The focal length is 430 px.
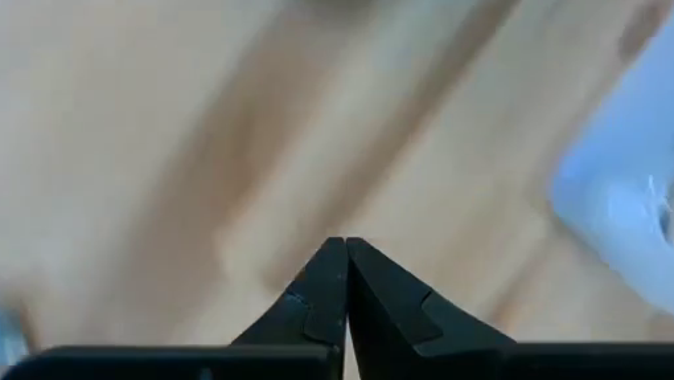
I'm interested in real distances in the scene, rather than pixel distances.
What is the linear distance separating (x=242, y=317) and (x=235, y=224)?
4.4 centimetres

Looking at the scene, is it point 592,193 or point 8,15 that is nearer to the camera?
point 8,15

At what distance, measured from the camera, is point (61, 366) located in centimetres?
3.2

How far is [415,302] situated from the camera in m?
0.071

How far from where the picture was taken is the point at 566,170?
23.1cm

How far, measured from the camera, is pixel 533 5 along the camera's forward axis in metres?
0.217

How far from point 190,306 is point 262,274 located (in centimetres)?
3.5

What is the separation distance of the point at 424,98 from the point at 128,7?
13.8 centimetres

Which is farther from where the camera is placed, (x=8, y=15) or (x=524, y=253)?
(x=524, y=253)

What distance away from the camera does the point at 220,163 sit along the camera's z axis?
0.187 meters

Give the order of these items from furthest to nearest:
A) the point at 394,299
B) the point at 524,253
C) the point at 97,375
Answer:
the point at 524,253 → the point at 394,299 → the point at 97,375

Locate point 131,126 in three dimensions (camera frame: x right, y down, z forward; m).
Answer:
(-0.088, -0.027, 0.176)

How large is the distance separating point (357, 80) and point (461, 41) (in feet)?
0.184

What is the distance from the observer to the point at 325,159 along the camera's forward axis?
199mm

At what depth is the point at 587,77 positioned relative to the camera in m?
0.229

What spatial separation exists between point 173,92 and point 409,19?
11.3 cm

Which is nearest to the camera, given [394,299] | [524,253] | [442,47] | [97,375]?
[97,375]

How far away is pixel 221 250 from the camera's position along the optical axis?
7.52 inches

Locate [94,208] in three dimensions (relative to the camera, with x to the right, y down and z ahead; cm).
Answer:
(-10.4, 0.8, 17.6)

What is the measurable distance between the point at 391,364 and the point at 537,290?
0.642ft

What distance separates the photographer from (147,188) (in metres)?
0.180

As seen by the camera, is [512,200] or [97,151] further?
[512,200]

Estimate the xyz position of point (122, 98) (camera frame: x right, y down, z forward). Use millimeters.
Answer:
(-91, -39, 174)
